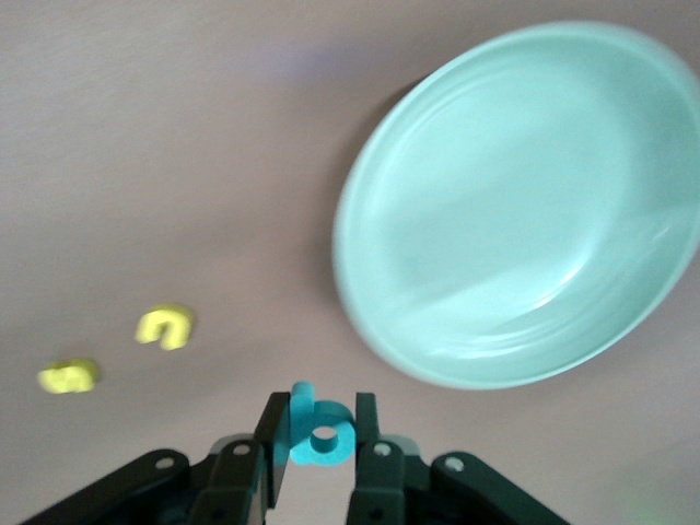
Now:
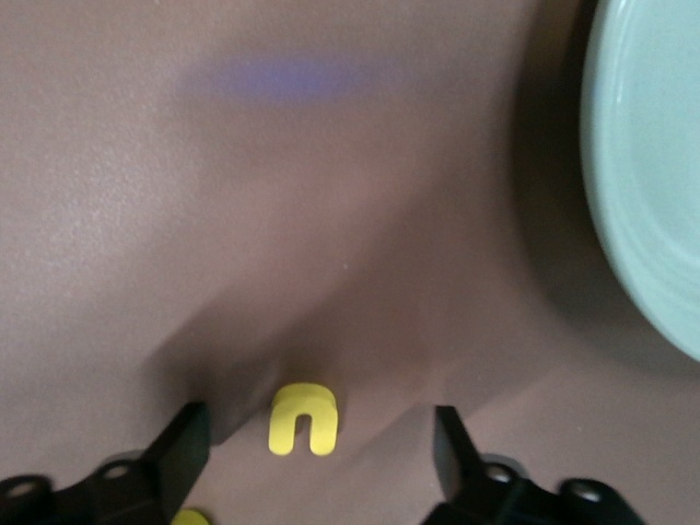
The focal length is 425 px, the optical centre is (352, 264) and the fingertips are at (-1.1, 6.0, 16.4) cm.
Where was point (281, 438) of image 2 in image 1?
[145, 334]
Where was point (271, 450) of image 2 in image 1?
[136, 340]
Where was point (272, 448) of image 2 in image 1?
[136, 339]
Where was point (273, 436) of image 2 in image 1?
[141, 331]
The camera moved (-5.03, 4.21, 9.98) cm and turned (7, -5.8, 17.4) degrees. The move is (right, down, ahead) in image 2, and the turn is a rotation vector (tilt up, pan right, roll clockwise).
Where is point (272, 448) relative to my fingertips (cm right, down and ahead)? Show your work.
Match in image 1: (136, 339)
Lens distortion: small
Without the rotation = (136, 339) rotated by (-7, 5.8, -17.4) degrees = (219, 444)
Disparity in x = 219 - 272 = -53 px
Pixels from centre = 219 - 352 = -133 px
Depth = (focal length * move right - pixels from centre * move ahead) / disparity = (425 * (-5.03) - (-133) * 9.98) / (-53) = (-2137.75 - (-1327.34)) / (-53) = -810.41 / (-53) = 15.3 cm
Right of the camera = (x - centre x) * depth / focal length = (272 - 352) * 15.3 / 425 = -2.9 cm
Down from the camera = (y - centre y) * depth / focal length = (448 - 264) * 15.3 / 425 = 6.6 cm
Offset = (right, down, depth) - fingertips = (-2.9, 6.6, 15.3) - (-1.1, 6.0, 16.4) = (-1.8, 0.6, -1.1) cm
Between the fingers? yes
